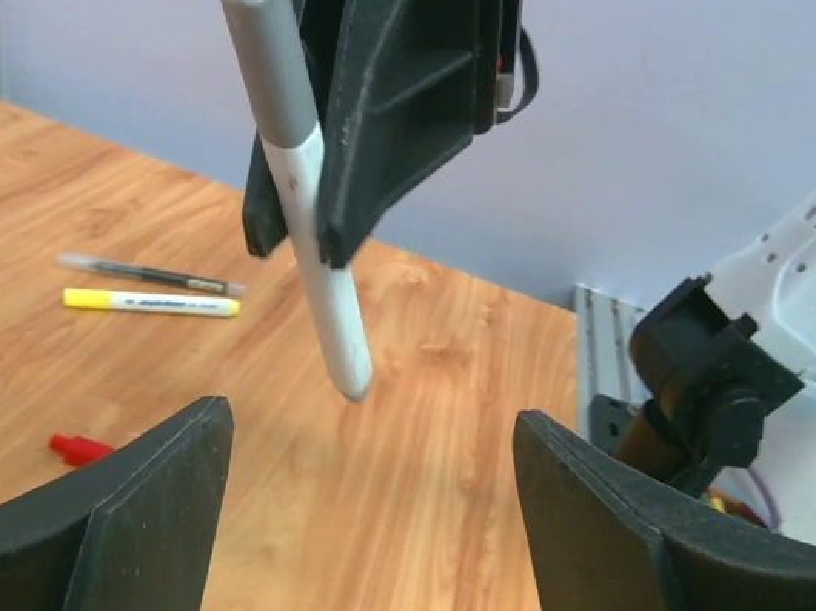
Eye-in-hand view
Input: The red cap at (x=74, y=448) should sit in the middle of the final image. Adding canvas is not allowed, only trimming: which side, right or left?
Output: Right
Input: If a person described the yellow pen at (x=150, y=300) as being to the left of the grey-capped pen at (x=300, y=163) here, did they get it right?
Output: Yes
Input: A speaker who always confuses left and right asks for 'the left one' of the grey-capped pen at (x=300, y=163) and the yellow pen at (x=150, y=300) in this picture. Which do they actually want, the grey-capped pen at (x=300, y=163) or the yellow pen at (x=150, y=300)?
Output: The grey-capped pen
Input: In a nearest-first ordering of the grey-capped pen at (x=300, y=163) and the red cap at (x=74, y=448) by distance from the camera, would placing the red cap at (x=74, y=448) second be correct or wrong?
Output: Correct
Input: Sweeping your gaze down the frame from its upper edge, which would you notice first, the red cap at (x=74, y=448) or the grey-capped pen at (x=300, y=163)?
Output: The grey-capped pen
